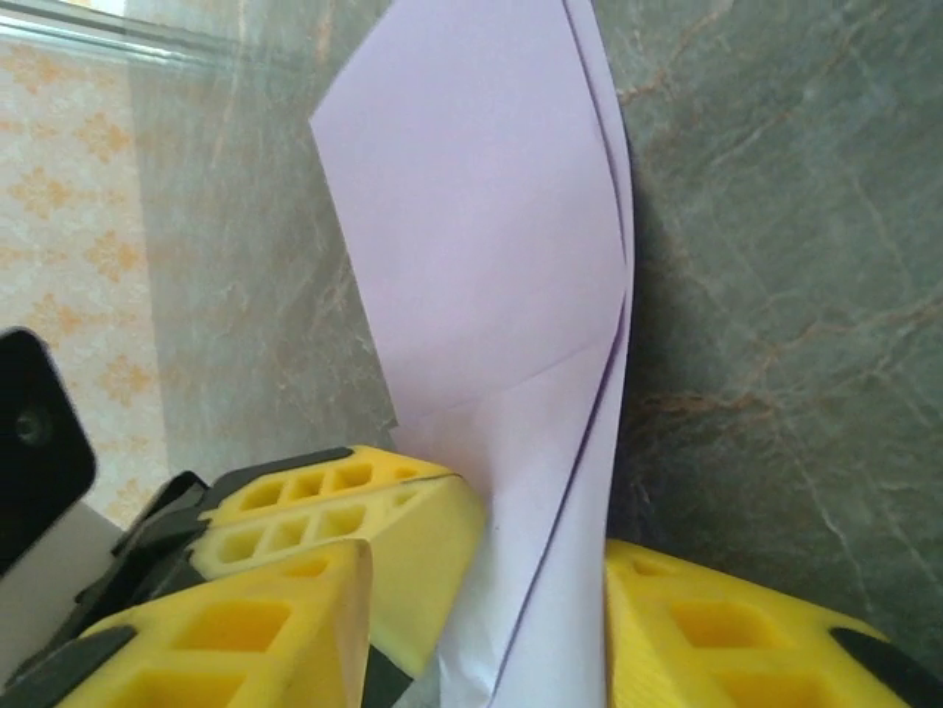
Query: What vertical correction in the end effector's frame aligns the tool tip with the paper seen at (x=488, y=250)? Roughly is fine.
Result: 3 cm up
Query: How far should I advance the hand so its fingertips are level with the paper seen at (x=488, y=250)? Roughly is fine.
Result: 6 cm
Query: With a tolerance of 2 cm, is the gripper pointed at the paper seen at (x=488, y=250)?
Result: no
